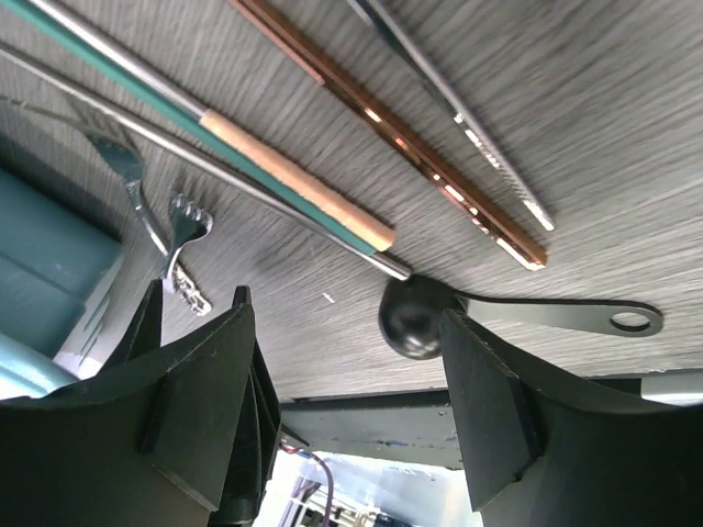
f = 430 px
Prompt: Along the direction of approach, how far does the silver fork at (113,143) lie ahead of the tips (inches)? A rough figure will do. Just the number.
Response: 3

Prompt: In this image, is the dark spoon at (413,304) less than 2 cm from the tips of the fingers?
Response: nope

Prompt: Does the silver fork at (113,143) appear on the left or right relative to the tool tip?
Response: left

